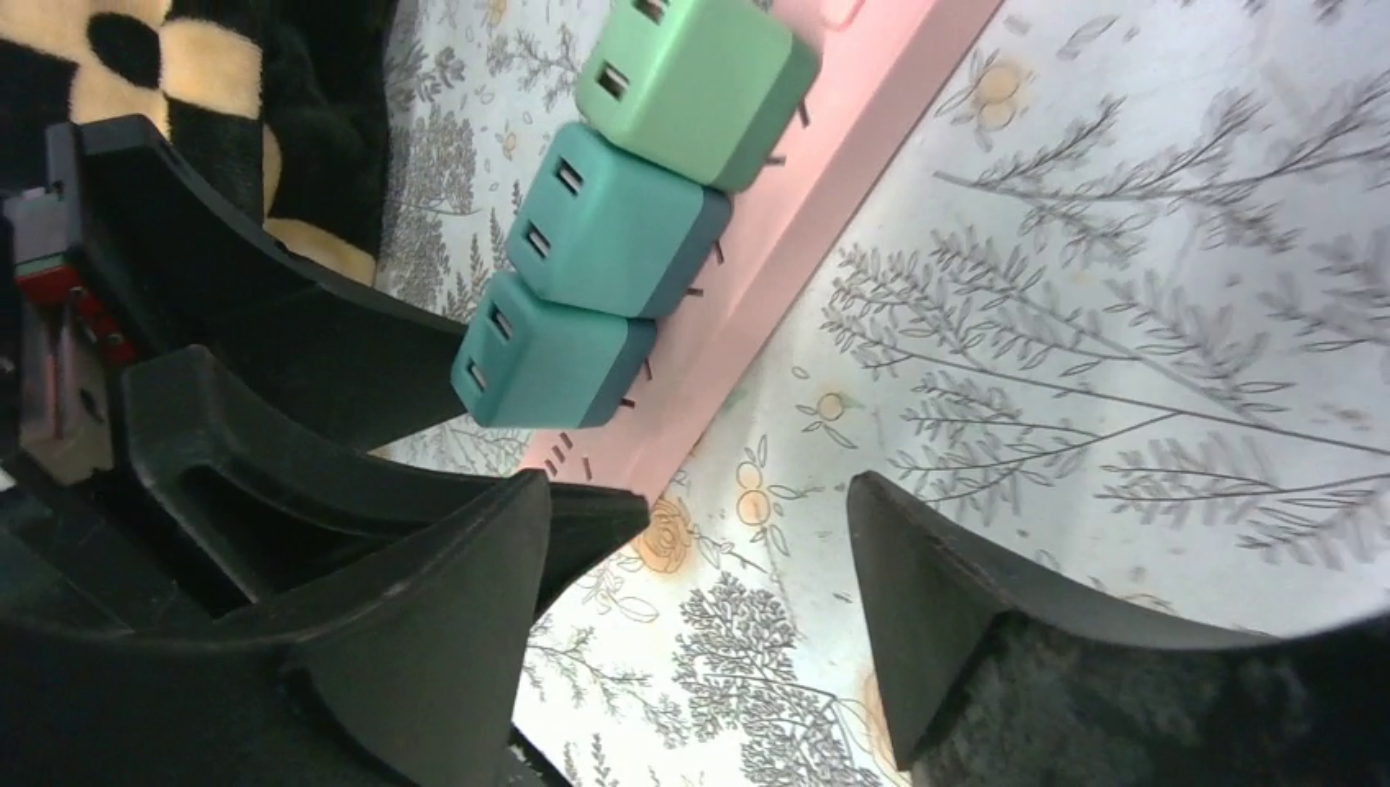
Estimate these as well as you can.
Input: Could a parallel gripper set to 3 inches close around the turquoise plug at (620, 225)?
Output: yes
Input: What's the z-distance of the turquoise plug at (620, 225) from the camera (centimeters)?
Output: 17.2
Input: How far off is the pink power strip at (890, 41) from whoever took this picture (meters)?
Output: 0.165
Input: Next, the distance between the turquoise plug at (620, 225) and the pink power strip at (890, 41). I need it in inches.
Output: 3.0
